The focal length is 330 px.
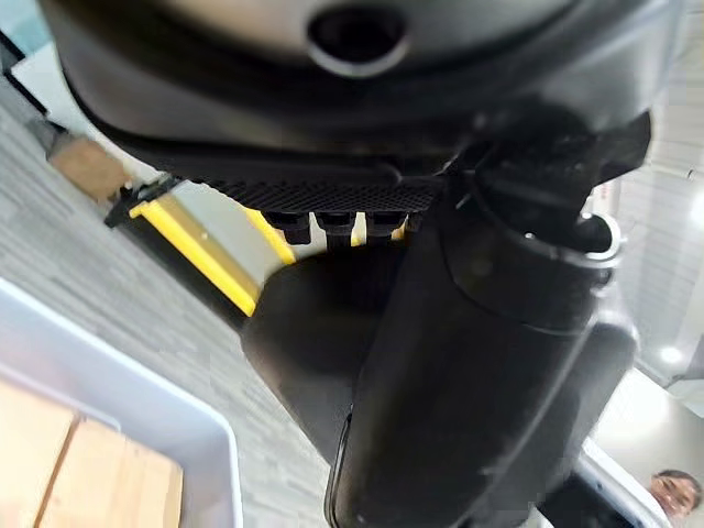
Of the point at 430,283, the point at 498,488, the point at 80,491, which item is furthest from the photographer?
the point at 80,491

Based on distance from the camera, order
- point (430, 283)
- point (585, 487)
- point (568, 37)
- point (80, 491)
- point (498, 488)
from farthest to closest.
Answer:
1. point (80, 491)
2. point (585, 487)
3. point (498, 488)
4. point (430, 283)
5. point (568, 37)

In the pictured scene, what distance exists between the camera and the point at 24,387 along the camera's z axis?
0.380 metres

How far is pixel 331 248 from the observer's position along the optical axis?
11.1 cm

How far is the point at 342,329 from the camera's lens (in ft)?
0.334

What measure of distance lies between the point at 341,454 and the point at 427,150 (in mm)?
84

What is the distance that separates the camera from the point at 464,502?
0.077 metres

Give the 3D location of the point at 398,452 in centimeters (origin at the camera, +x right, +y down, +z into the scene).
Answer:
(0.7, 4.0, 7.5)

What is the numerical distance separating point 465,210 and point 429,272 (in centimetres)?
1.2

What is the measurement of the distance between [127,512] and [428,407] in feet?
1.641

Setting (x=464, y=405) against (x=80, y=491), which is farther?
(x=80, y=491)

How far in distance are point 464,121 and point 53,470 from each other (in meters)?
0.500

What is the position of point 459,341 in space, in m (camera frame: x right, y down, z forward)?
(0.017, 0.012, 0.061)

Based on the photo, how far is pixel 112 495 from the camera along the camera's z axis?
38.2 centimetres

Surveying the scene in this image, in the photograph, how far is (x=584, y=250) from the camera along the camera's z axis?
0.176 ft

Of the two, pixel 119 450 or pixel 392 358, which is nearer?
pixel 392 358

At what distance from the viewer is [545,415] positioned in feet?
0.309

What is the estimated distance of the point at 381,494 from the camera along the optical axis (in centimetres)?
8.2

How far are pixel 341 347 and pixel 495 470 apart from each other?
0.165 ft

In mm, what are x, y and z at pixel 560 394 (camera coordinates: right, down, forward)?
(54, 33, 92)

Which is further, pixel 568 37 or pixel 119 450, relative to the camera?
pixel 119 450

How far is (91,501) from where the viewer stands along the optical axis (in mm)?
358

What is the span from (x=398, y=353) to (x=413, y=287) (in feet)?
0.048
